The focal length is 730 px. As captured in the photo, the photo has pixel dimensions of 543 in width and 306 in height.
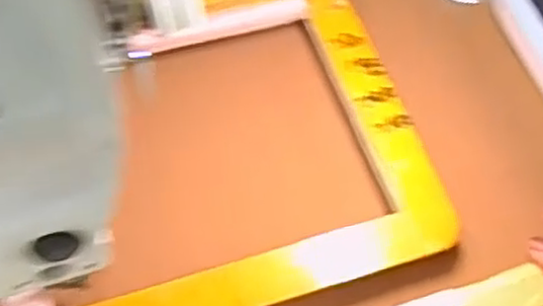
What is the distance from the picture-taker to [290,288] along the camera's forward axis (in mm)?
343

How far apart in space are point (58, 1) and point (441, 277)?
0.850 feet

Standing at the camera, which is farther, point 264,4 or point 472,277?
point 264,4

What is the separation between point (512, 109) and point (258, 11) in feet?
0.519

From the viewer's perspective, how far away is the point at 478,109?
41.8cm

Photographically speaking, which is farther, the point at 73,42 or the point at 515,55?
the point at 515,55

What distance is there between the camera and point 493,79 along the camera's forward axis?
1.407ft

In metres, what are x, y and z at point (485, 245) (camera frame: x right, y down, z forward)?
(0.110, 0.047, 0.367)

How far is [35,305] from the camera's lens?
332 millimetres

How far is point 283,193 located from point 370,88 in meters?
0.074

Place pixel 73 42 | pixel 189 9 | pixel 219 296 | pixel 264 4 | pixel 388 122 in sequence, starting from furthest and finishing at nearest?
pixel 264 4 → pixel 388 122 → pixel 219 296 → pixel 189 9 → pixel 73 42

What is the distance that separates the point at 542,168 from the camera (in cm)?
39.6

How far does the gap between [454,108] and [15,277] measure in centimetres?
26.2

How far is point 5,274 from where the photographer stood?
261 millimetres

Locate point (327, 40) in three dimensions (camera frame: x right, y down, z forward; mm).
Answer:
(32, -65, 417)

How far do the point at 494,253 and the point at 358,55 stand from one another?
0.433 ft

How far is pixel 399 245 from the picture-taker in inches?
14.11

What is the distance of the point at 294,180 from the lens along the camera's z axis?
0.398 meters

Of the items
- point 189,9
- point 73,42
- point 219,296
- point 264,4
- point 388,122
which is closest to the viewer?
point 73,42

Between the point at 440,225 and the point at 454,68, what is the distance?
116 mm

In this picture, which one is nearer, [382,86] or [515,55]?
[382,86]

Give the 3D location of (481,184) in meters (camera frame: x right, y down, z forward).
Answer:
(0.115, 0.017, 0.392)

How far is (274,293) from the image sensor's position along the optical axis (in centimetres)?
34.1
